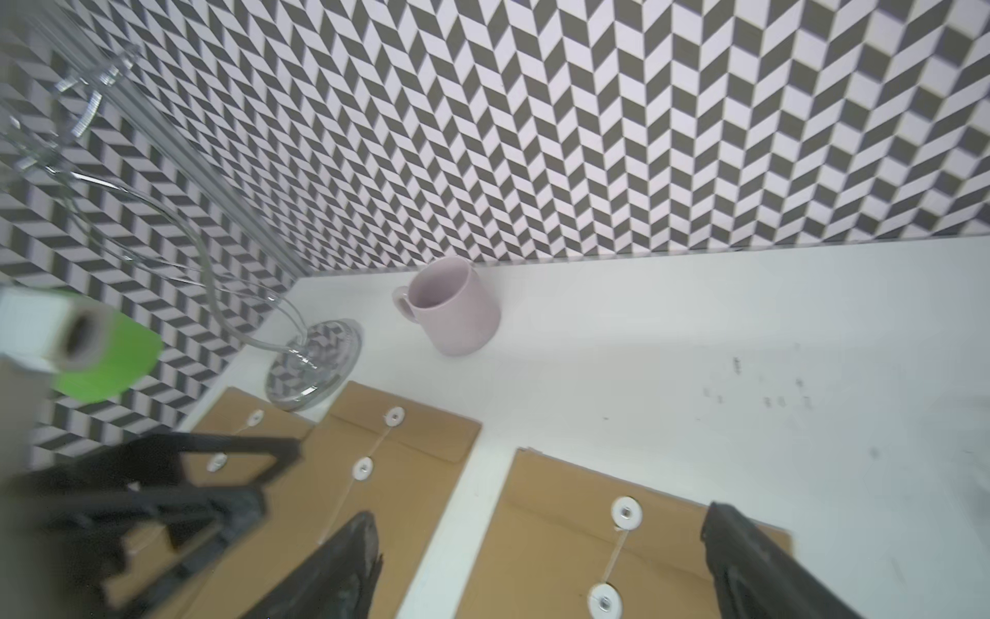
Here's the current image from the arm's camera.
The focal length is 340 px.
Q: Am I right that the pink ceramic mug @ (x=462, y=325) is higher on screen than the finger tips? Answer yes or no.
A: Yes.
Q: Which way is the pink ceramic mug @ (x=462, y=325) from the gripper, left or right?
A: Left.
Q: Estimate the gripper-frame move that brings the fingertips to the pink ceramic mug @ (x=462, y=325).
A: 7.9 cm left, 10.9 cm down and 32.6 cm forward.
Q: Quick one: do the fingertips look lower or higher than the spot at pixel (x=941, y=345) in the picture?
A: Lower.
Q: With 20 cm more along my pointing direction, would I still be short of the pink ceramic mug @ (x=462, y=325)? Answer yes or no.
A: Yes.
